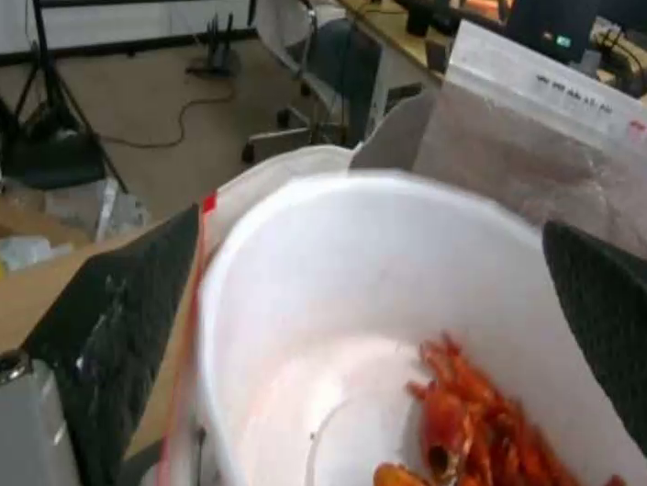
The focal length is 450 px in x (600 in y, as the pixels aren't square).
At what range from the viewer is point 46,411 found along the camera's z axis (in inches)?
2.67

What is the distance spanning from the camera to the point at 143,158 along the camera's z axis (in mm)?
2185

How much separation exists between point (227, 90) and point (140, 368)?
9.242 feet

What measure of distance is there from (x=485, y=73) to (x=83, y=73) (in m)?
2.761

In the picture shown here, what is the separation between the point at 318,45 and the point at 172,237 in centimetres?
181.3

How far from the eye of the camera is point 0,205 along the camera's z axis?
1530 mm

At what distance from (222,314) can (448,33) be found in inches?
52.99

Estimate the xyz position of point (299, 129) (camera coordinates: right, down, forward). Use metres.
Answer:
(-0.129, -0.476, 2.467)

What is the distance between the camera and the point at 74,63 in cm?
259.7

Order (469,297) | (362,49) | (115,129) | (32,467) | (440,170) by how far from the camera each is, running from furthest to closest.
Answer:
(115,129), (362,49), (440,170), (469,297), (32,467)

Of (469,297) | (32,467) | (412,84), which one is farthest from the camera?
(412,84)

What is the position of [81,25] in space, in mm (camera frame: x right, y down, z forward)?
(-1399, -945, 2575)

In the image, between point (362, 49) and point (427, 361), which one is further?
point (362, 49)

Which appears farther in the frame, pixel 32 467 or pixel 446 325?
pixel 446 325

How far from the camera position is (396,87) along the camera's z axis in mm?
1366

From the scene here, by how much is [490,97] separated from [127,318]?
288 mm

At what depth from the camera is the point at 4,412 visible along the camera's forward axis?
65mm

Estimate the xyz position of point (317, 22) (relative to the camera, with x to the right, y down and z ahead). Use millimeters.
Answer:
(-20, -664, 1774)

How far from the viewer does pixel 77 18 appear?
2.546 m

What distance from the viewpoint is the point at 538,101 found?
0.303 meters

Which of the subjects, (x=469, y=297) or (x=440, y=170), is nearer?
(x=469, y=297)

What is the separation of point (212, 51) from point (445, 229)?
9.545 feet

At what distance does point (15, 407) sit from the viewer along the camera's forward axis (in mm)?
66
